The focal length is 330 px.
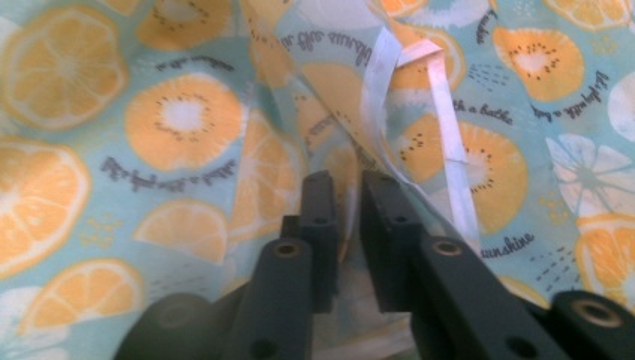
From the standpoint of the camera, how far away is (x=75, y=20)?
12.4cm

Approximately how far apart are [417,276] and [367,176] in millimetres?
38

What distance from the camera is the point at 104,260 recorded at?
0.343ft

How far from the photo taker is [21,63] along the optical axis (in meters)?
0.116

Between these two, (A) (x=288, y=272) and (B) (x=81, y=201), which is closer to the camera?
(A) (x=288, y=272)

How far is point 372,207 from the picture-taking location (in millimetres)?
85

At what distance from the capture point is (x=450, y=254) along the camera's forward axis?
66 mm

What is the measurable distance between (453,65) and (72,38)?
0.161 m

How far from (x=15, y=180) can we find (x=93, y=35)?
6.2 cm

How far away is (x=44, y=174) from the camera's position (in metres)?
0.114

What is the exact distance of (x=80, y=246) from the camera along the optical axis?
105mm

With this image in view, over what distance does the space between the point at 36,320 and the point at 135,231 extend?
3.5cm

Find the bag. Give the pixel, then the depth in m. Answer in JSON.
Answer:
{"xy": [171, 126], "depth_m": 0.127}

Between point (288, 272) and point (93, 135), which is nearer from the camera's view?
point (288, 272)

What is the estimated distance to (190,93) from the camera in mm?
134

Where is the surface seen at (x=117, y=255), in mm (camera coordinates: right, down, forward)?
(-65, 25, 106)

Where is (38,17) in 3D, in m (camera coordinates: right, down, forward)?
(-0.102, -0.059, 0.119)
